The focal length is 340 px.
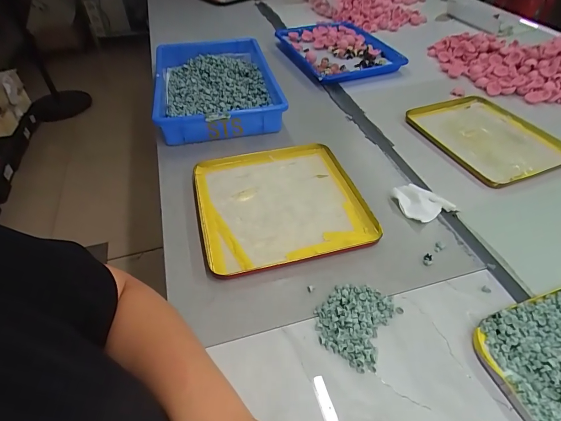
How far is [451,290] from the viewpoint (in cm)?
41.9

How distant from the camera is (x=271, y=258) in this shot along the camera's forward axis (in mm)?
454

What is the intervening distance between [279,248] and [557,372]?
0.320 meters

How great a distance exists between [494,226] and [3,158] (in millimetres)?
2481

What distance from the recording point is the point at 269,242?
18.49 inches

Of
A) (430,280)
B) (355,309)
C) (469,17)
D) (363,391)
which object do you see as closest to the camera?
(363,391)

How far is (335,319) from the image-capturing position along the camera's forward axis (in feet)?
1.251

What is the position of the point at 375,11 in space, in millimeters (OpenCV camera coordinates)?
(305, -639, 1093)

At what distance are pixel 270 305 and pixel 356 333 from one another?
10.4 centimetres

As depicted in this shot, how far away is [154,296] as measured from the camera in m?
0.356

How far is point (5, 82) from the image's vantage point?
6.812ft

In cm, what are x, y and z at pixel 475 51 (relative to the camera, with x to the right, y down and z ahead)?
(48.3, -39.3, 84.5)

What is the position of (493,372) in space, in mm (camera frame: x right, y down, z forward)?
(214, 163, 343)

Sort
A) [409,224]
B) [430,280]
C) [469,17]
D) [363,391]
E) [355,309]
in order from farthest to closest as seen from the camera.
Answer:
[469,17] → [409,224] → [430,280] → [355,309] → [363,391]

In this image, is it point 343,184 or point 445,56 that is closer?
point 343,184

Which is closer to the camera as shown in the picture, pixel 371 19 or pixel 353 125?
pixel 353 125

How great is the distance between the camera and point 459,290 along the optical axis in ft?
1.374

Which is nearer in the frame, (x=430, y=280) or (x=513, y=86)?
(x=430, y=280)

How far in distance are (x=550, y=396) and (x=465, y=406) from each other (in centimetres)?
8.2

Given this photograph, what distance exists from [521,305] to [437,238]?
0.124 m

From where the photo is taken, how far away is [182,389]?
0.254 meters

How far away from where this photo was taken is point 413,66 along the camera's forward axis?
86.0 cm

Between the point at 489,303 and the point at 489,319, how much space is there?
3.5 cm
